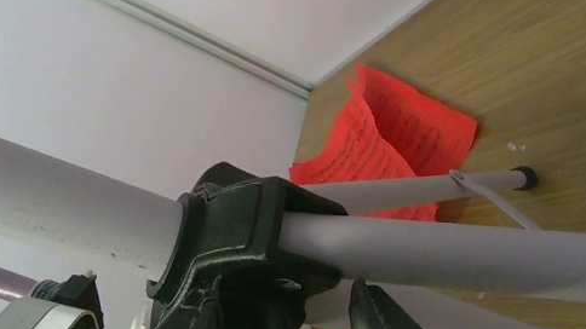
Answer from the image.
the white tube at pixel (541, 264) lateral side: right
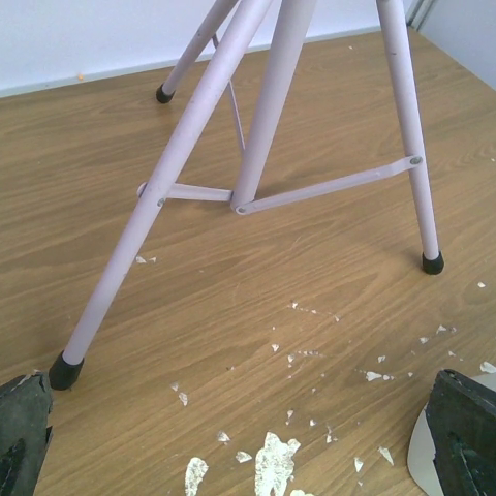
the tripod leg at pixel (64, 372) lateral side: left
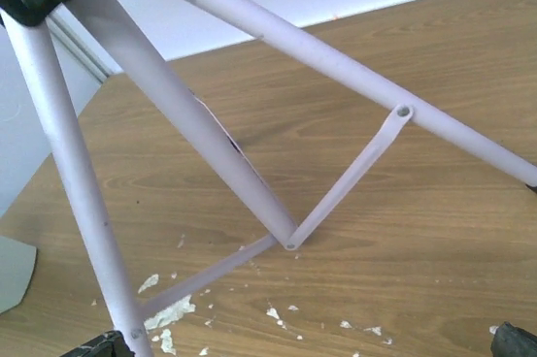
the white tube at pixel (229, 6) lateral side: left
